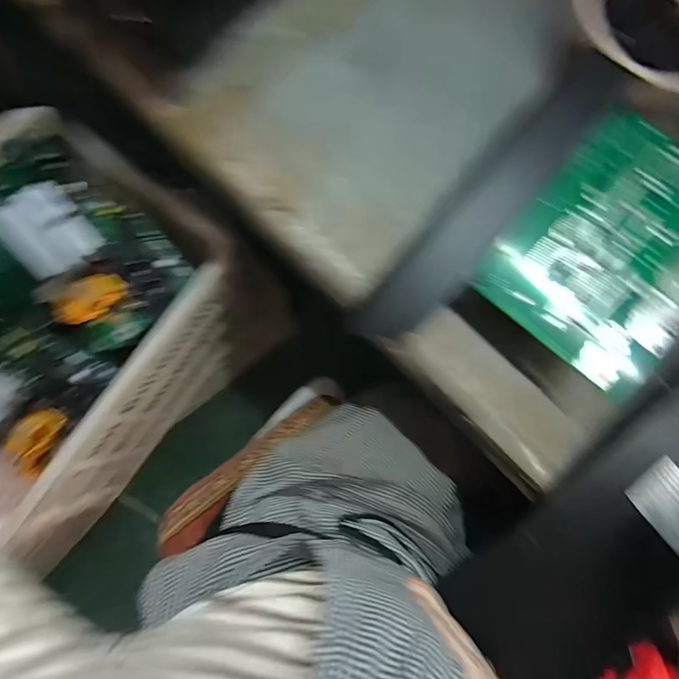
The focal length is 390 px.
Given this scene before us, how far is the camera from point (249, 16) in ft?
1.451

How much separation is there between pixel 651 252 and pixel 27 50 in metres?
0.841

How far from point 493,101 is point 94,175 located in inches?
20.95

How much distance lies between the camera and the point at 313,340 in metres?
0.940

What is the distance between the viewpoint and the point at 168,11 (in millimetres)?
410

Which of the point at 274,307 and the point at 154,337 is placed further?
the point at 274,307

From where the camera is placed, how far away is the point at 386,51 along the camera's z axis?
0.456 metres

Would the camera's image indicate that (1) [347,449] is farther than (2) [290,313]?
No

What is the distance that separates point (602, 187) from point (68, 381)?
2.199 ft

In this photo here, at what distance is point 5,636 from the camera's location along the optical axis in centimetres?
16.5

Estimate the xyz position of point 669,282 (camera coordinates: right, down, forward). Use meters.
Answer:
(0.272, -0.046, 0.311)

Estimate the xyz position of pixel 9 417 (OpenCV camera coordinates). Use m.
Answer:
(-0.446, 0.110, 0.558)

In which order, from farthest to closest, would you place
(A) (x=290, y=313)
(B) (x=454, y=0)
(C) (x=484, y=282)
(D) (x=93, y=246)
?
(A) (x=290, y=313), (D) (x=93, y=246), (B) (x=454, y=0), (C) (x=484, y=282)

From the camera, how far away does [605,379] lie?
0.315 m

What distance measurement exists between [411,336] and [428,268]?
6.3 cm

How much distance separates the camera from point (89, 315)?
55.4cm

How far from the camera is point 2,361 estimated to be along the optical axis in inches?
23.10

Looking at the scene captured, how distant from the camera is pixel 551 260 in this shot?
12.83 inches

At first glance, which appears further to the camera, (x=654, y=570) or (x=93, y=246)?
(x=93, y=246)

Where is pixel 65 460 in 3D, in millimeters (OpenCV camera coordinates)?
(-353, 161, 524)

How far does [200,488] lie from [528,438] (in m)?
0.454

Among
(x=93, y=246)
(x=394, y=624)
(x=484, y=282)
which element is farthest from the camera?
(x=93, y=246)

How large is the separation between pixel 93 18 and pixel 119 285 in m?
0.287
